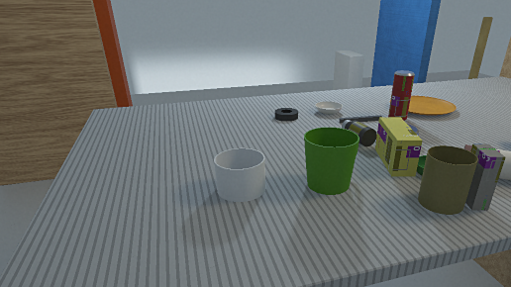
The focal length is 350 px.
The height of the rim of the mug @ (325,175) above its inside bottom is 3.6 in.
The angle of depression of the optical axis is 23 degrees.
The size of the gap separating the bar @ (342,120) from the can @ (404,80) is 0.9 in.
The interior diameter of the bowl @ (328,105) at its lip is 3.2 in.
